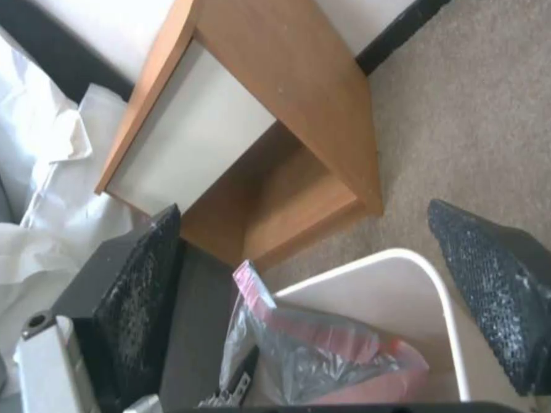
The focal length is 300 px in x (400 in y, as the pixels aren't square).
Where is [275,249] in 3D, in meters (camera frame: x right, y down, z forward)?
(0.000, 0.083, 0.767)

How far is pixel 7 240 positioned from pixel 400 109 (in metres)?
0.78

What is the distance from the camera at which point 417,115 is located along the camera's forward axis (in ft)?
2.09

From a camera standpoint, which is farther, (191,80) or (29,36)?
(29,36)

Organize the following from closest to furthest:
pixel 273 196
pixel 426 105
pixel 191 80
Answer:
1. pixel 191 80
2. pixel 426 105
3. pixel 273 196

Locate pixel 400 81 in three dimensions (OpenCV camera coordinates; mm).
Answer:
(298, -223, 701)

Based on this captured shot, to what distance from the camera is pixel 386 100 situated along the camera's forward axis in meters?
0.72

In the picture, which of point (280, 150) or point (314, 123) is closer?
point (314, 123)

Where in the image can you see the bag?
(314, 353)

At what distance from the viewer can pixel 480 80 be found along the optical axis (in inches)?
21.79

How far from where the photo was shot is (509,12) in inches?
21.72

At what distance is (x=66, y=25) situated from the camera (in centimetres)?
73.9

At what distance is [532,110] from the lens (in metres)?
0.47

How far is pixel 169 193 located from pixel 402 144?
0.50 m

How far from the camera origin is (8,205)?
0.70 metres

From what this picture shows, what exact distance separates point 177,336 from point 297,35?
603 mm

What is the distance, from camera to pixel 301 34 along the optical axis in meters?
0.58

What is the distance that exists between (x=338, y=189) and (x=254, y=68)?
300 millimetres
